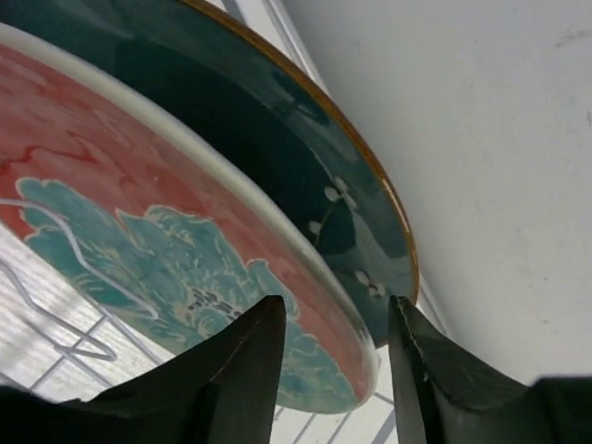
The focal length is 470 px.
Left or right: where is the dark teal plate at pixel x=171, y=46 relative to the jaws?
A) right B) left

B

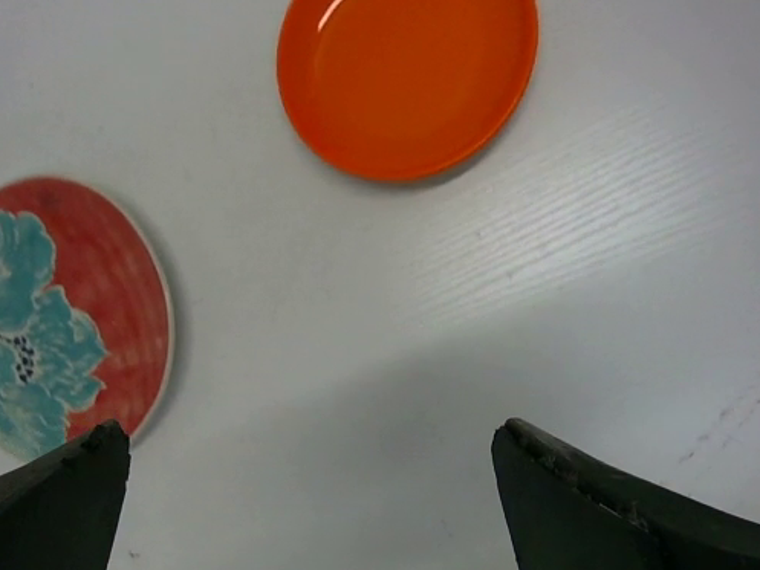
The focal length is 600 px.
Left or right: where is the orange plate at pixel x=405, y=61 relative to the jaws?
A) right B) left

A

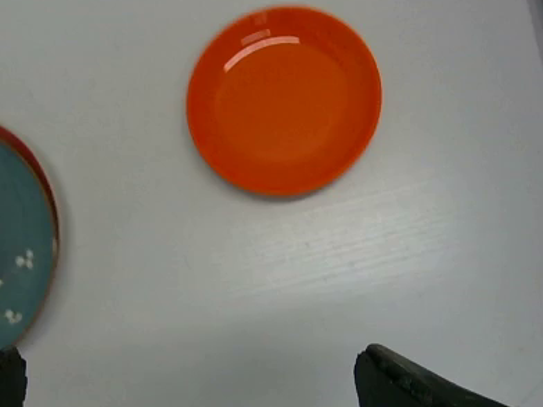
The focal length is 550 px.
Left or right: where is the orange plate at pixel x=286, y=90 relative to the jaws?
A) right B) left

A

